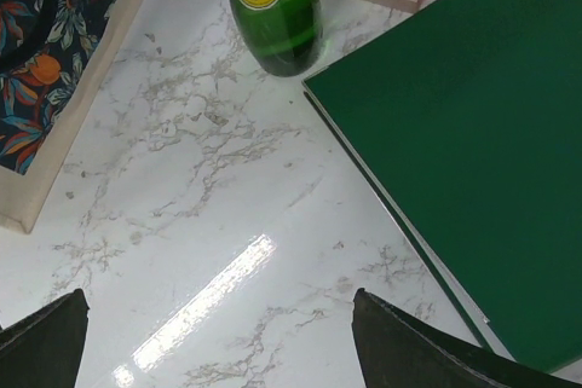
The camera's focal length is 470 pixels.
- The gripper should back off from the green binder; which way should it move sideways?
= left
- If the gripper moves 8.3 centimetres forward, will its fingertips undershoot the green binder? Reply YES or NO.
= YES
